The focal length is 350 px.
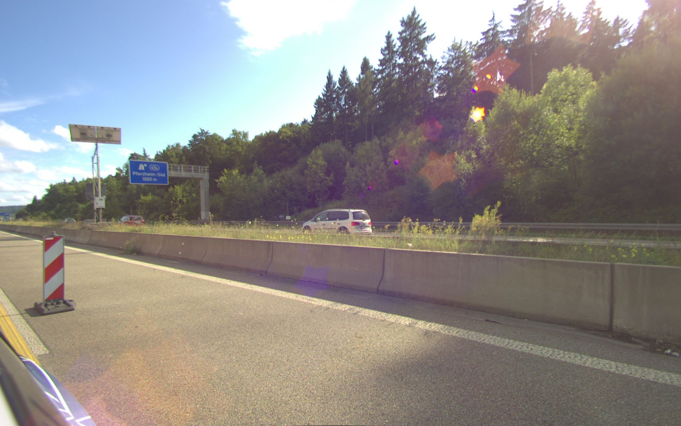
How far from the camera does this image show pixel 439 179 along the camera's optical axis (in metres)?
27.1

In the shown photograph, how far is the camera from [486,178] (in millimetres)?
26591

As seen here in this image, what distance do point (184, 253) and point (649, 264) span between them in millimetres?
12203

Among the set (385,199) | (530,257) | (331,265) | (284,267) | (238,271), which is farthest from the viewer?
(385,199)

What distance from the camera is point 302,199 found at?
1725 inches

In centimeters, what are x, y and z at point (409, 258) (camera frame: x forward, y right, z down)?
(645, 135, 83)

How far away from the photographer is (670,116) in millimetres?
19569

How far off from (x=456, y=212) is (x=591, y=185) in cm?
869

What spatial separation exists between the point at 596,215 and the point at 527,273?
72.8ft

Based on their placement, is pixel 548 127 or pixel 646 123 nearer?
pixel 646 123

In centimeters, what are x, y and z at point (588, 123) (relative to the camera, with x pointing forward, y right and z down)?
(2180, 1563, -527)

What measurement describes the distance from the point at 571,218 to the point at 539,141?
7.58 m

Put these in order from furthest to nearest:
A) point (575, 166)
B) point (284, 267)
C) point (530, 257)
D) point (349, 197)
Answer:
point (349, 197) > point (575, 166) > point (284, 267) > point (530, 257)

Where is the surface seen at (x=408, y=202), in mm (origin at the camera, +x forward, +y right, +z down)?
(31065, 6459, -811)

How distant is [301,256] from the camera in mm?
8399

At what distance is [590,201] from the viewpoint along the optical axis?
2246 centimetres

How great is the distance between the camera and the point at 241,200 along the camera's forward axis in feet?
164

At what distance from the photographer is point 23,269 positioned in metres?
10.9

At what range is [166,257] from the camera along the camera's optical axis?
13176 mm

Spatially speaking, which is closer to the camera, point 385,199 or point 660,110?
point 660,110

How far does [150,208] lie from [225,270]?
7459 centimetres

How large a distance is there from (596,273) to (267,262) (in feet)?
22.6

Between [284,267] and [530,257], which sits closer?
[530,257]
